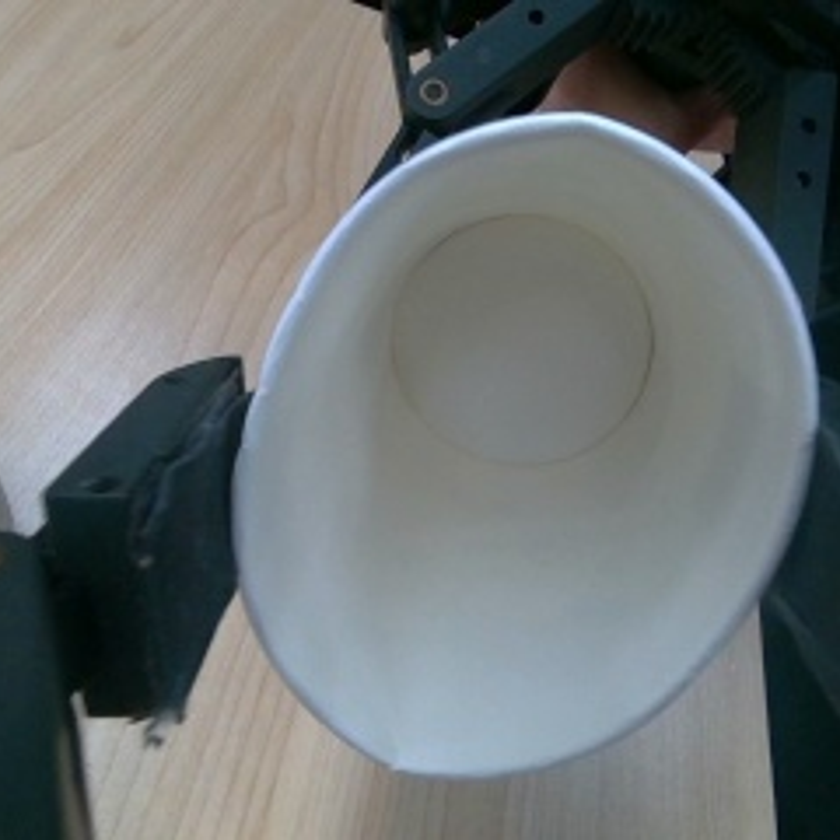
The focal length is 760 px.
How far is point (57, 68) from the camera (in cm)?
34.9
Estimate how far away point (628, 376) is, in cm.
15.2
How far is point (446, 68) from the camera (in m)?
0.134
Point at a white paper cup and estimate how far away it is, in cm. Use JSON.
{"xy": [526, 453], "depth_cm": 16.2}
